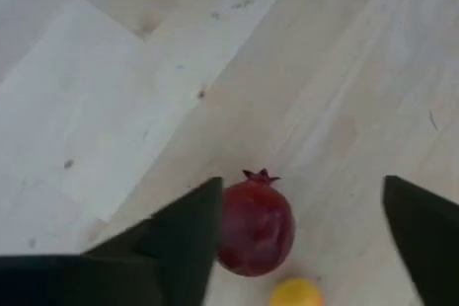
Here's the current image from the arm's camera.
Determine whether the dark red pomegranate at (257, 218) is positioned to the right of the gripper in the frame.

No.

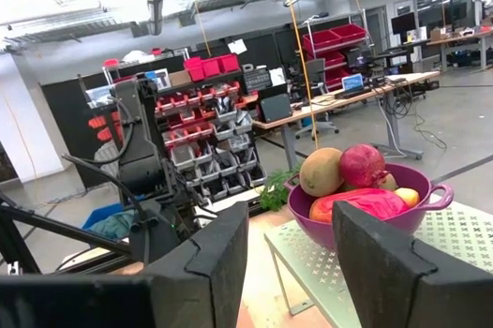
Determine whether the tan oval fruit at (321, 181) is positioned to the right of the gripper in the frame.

Yes.

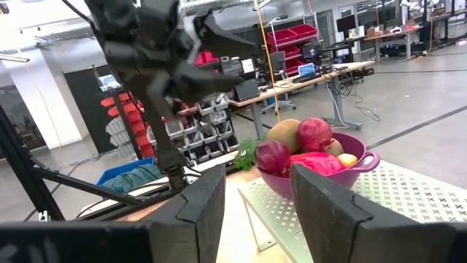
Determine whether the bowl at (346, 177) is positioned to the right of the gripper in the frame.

Yes.

